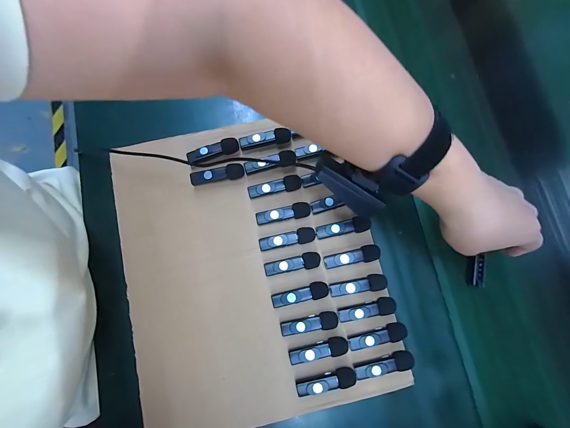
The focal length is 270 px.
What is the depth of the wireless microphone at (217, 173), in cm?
33.4
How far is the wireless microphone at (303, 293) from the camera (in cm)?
30.8
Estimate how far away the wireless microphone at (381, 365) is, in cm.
29.7
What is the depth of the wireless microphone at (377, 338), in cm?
29.9
